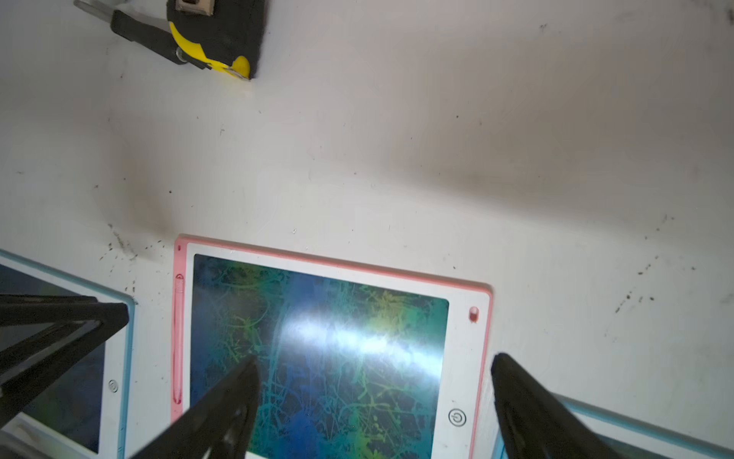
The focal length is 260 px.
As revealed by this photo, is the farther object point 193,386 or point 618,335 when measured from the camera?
point 193,386

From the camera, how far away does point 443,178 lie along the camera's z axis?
0.189 metres

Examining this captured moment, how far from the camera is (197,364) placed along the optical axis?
24.3 cm

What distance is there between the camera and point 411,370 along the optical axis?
201mm

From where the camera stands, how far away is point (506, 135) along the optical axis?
179 millimetres

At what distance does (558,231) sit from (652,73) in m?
0.104

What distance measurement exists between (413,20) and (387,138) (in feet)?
0.263

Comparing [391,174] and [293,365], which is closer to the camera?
[391,174]

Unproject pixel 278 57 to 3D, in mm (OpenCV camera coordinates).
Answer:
(-75, -130, 212)

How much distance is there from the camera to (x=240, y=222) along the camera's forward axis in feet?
0.748

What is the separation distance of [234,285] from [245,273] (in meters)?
0.015

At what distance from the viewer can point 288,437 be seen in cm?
22.8

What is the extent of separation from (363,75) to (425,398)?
238mm

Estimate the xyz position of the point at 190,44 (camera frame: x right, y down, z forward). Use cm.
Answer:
(-13.1, -12.4, 18.8)

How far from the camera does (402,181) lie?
0.643ft

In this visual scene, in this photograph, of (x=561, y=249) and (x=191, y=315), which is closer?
(x=561, y=249)

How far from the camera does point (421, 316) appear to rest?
197 millimetres
